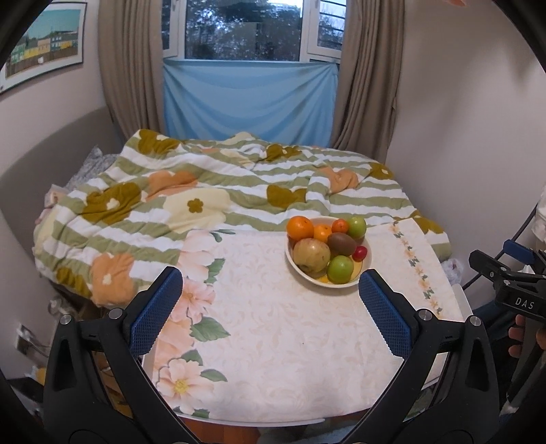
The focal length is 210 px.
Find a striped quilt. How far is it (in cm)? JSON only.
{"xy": [143, 205], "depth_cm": 83.4}
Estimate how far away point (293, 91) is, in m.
1.39
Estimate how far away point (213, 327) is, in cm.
31.5
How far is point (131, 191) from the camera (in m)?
0.83
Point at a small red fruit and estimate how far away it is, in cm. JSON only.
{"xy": [359, 253], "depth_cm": 43.2}
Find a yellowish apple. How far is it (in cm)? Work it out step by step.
Location: (311, 256)
Opposite edges: (293, 246), (327, 265)
Size in the image = √((327 − 293)² + (265 − 246)²) = 39 px
Actual size ≈ 7.5 cm
Depth = focal length × actual size / size in the image = 210 × 7.5 / 39 = 40.4 cm
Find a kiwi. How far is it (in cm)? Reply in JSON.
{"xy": [341, 244], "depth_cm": 39.7}
